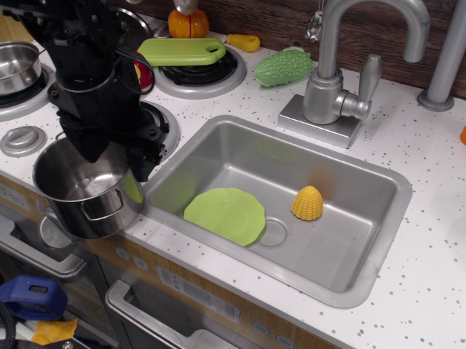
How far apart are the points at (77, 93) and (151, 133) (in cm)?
6.0
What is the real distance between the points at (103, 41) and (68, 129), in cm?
10.7
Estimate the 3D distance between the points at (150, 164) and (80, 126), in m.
0.065
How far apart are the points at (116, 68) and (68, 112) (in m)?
0.071
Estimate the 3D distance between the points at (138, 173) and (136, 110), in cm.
5.4
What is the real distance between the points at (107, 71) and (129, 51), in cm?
2.8
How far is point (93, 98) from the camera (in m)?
0.305
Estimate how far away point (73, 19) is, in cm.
25.0
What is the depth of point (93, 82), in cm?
29.6
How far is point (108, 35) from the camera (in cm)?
28.4
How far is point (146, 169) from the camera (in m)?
0.357
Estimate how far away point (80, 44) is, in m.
0.268
